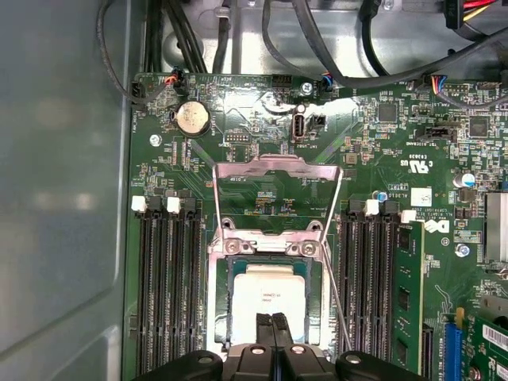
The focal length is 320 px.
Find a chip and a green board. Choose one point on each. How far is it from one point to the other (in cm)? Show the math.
Chip: at (268, 289), depth ≈ 18.7 cm
Green board: at (381, 152), depth ≈ 19.7 cm
Difference in the image plane ≈ 11.0 cm
Depth difference = 19.7 - 18.7 = 1.0 cm
Distance = √(difference in the image plane² + depth difference²) = √(11.0² + 1.0²) = 11.0 cm
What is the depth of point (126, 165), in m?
0.197
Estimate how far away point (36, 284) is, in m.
0.120
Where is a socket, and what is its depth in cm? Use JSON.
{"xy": [232, 301], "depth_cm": 19.0}
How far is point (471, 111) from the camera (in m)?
0.197
